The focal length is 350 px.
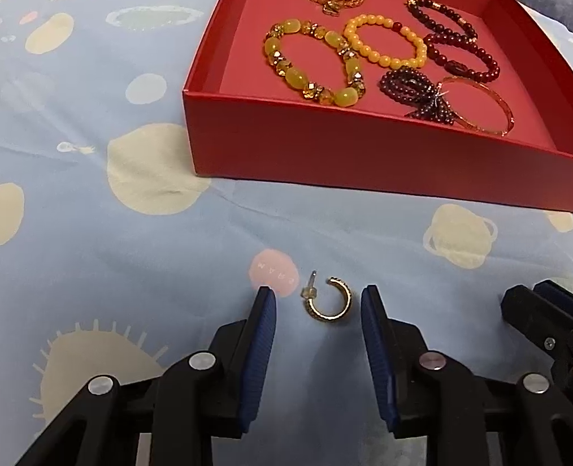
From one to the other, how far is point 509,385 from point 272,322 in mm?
77

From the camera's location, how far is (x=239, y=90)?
17.0 cm

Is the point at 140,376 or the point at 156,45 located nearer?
the point at 140,376

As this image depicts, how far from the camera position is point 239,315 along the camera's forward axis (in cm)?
12.6

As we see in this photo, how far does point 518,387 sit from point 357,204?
0.104m

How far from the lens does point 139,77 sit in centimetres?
16.8

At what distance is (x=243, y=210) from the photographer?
0.469 feet

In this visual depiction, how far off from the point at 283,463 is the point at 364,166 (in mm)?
119

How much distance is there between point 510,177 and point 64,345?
205 mm

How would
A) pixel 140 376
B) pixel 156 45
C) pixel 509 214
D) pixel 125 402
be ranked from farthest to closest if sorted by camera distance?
pixel 156 45, pixel 509 214, pixel 140 376, pixel 125 402

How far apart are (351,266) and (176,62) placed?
14.8cm

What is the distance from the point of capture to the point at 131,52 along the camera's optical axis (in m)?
0.177

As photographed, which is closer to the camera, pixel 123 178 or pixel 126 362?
pixel 126 362

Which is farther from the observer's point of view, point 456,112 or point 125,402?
point 456,112

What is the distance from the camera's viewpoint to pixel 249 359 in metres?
0.087

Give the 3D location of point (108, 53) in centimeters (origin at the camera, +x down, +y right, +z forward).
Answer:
(-10.8, -11.4, 17.5)

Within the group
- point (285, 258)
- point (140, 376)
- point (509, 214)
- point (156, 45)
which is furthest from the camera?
point (156, 45)

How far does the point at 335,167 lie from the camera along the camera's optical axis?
0.137 meters

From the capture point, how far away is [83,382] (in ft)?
0.346

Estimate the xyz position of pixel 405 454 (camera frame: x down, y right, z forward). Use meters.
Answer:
(0.086, 0.043, 0.108)

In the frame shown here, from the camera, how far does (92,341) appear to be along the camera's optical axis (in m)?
0.113

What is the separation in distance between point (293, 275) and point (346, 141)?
5.5 cm

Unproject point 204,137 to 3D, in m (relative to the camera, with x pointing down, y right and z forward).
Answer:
(-0.035, -0.031, 0.123)
